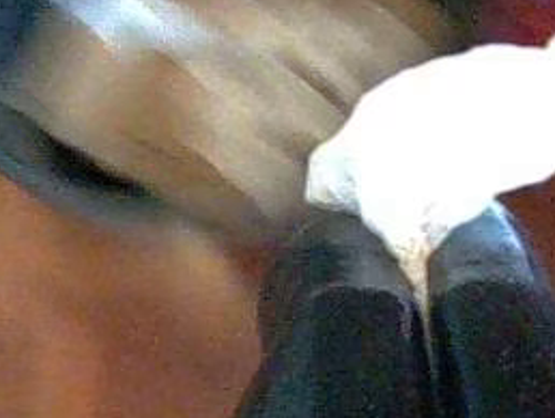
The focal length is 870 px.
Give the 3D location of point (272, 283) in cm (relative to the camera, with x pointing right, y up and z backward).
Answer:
(0.0, -0.7, -8.5)

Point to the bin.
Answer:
(192,5)

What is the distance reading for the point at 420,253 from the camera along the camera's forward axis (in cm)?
8.1

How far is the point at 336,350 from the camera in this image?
6.6 centimetres

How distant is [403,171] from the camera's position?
3.43 inches

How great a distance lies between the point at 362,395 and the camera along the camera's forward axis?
0.202 feet

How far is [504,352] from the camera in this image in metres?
0.065

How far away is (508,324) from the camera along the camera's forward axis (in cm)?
6.8

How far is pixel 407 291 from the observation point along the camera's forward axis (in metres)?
0.075

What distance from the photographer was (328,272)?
7.7 centimetres

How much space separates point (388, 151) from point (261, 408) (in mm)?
33

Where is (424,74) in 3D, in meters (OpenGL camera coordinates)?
(0.017, 0.016, -0.099)
